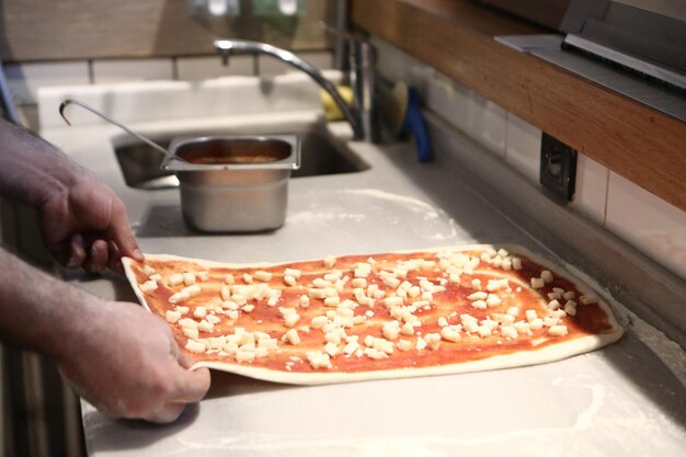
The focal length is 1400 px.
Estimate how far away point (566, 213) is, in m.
1.50
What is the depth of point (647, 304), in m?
1.37
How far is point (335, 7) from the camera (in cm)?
212.4
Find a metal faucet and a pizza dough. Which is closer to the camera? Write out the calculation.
Metal faucet: at (315, 75), depth ≈ 191.9 cm
Pizza dough: at (374, 315), depth ≈ 136.8 cm
Compare the depths: 136.8 < 191.9
Closer: pizza dough
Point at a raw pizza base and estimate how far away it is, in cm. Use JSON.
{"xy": [404, 372], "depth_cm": 127.0}
